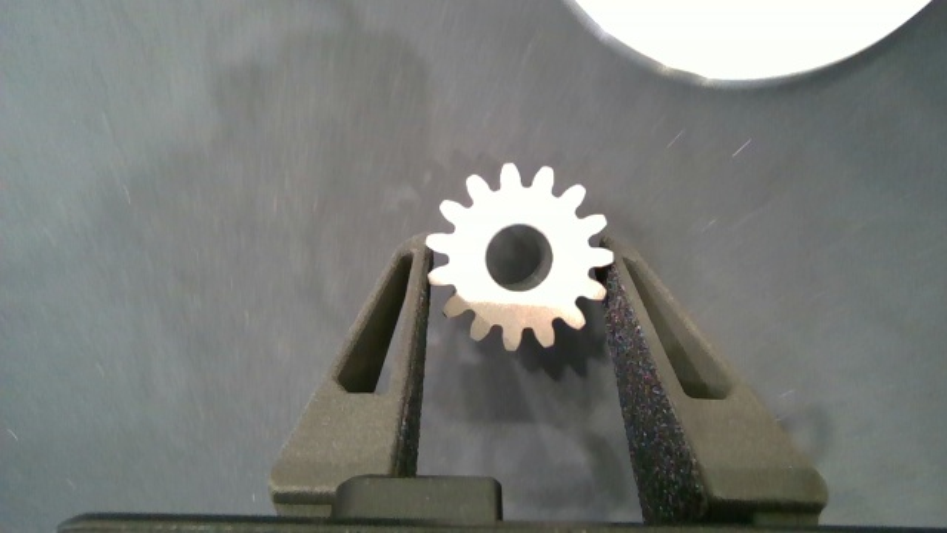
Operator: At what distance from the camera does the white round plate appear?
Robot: Looks like 0.15 meters.
